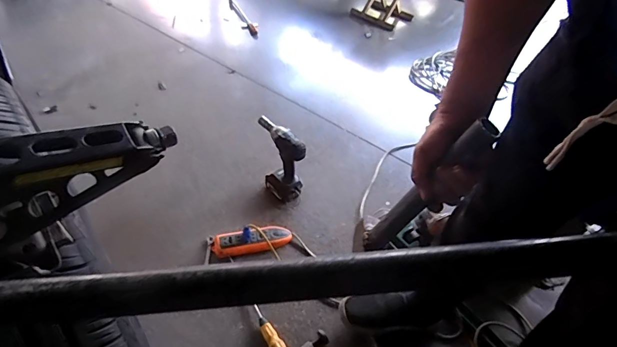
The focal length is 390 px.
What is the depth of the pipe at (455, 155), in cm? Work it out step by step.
Edges: (492, 124), (371, 250)
True size parallel to the image plane ≈ 24.6 cm
Apparent size = √((492 - 371)² + (250 - 124)²) = 175 px
Distance from the camera = focal length × true size / apparent size = 390 × 24.6 / 175 = 54.8 cm
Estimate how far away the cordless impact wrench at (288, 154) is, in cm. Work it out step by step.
Edges: (278, 125), (287, 202)
True size parallel to the image plane ≈ 25.5 cm
Apparent size = √((287 - 278)² + (202 - 125)²) = 78 px
Distance from the camera = focal length × true size / apparent size = 390 × 25.5 / 78 = 127.5 cm
